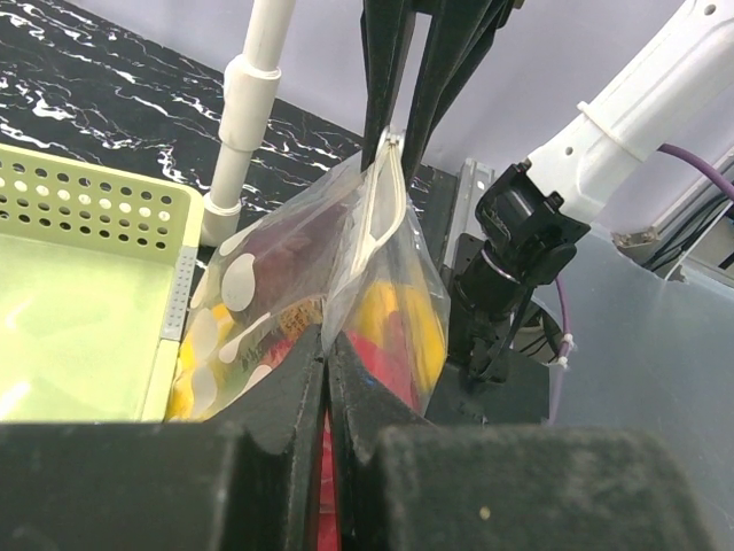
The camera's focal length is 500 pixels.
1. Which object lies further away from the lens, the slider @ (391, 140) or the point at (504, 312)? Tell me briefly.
The point at (504, 312), I'd say.
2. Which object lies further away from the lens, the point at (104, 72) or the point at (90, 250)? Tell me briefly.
The point at (104, 72), I'd say.
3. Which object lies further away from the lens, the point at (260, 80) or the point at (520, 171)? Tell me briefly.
The point at (520, 171), I'd say.
